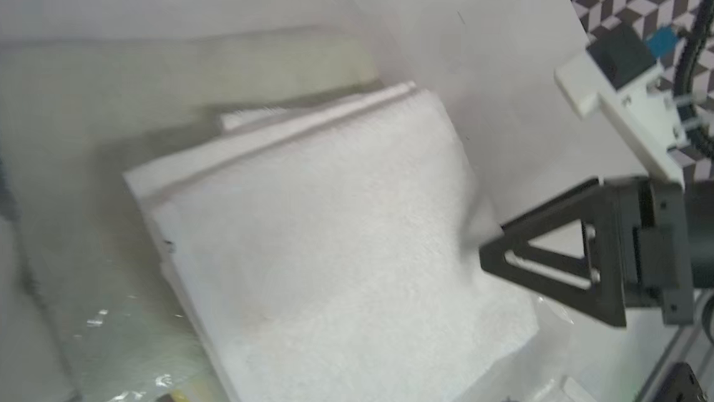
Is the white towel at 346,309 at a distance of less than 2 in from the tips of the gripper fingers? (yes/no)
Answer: no
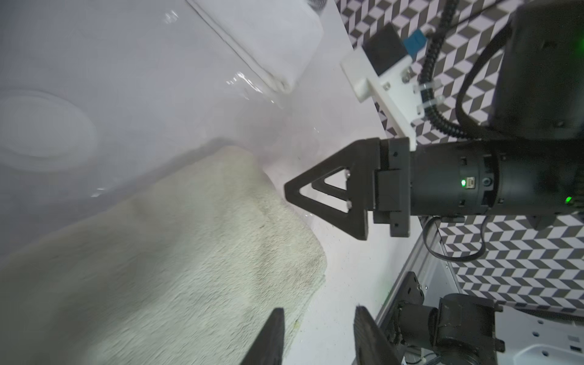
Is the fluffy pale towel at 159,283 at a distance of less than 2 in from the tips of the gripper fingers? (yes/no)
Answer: no
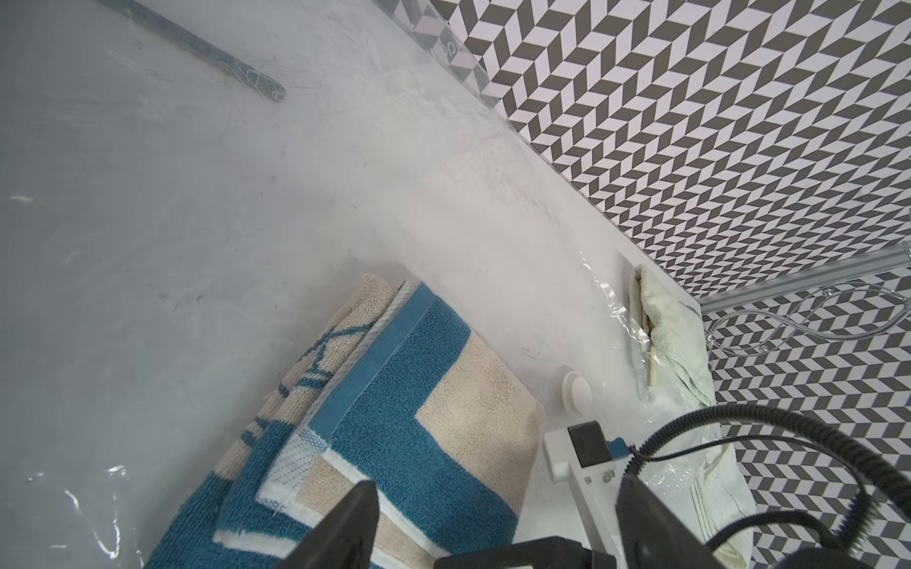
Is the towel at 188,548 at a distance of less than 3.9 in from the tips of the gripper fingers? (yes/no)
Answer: no
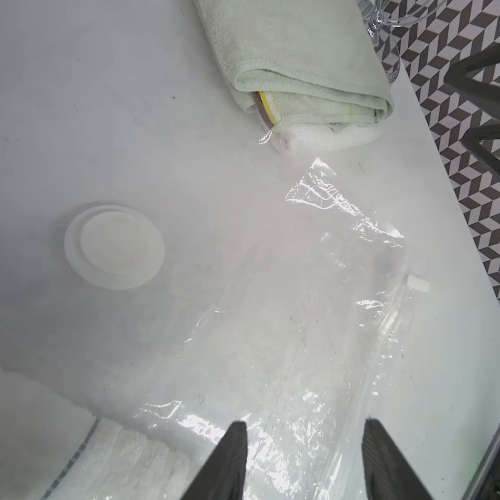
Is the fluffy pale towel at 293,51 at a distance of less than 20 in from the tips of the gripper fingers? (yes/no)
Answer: yes
